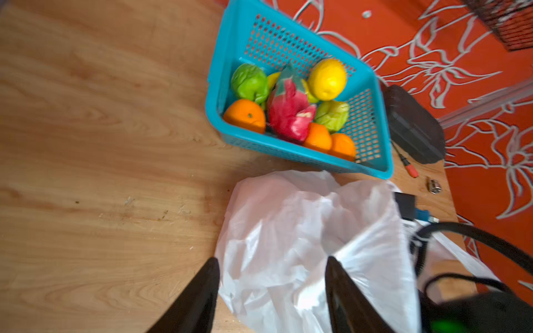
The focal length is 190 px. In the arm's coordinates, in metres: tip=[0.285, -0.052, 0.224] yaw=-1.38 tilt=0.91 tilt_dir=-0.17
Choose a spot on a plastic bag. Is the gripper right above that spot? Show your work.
Plastic bag: pixel (297, 219)
Where the gripper would land: (206, 247)
Gap right in the picture ~ 0.078 m
Gap up in the picture ~ 0.032 m
Picture right, in the arm's axes = (cos(yaw), sin(yaw)) = (cos(-1.38), sin(-1.38)) = (0.190, -0.982)
Picture up, in the arm's axes = (-sin(yaw), cos(yaw)) = (0.982, 0.190)
Move = gap right * picture right + gap up * picture up = 0.078 * (0.190, -0.982) + 0.032 * (0.982, 0.190) = (0.046, -0.071) m
Target = tip + move = (0.285, -0.052) + (0.046, -0.071) = (0.331, -0.123) m
Distance to move = sqrt(0.046**2 + (-0.071)**2) = 0.085 m
Lined up (within 0.02 m)? 0.085 >= 0.02, so no
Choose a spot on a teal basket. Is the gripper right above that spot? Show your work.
Teal basket: pixel (261, 38)
Where the gripper would land: (206, 247)
Gap right in the picture ~ 0.058 m
Gap up in the picture ~ 0.368 m
Picture right, in the arm's axes = (cos(yaw), sin(yaw)) = (cos(-1.38), sin(-1.38)) = (0.190, -0.982)
Picture up, in the arm's axes = (-sin(yaw), cos(yaw)) = (0.982, 0.190)
Move = gap right * picture right + gap up * picture up = 0.058 * (0.190, -0.982) + 0.368 * (0.982, 0.190) = (0.372, 0.013) m
Target = tip + move = (0.285, -0.052) + (0.372, 0.013) = (0.657, -0.039) m
Distance to move = sqrt(0.372**2 + 0.013**2) = 0.372 m
Lined up (within 0.02 m)? 0.372 >= 0.02, so no
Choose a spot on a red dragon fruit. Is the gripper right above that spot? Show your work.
Red dragon fruit: pixel (291, 112)
Where the gripper would land: (206, 247)
Gap right in the picture ~ 0.107 m
Gap up in the picture ~ 0.201 m
Picture right, in the arm's axes = (cos(yaw), sin(yaw)) = (cos(-1.38), sin(-1.38)) = (0.190, -0.982)
Picture up, in the arm's axes = (-sin(yaw), cos(yaw)) = (0.982, 0.190)
Move = gap right * picture right + gap up * picture up = 0.107 * (0.190, -0.982) + 0.201 * (0.982, 0.190) = (0.218, -0.067) m
Target = tip + move = (0.285, -0.052) + (0.218, -0.067) = (0.503, -0.119) m
Distance to move = sqrt(0.218**2 + (-0.067)**2) = 0.228 m
Lined up (within 0.02 m)? 0.228 >= 0.02, so no
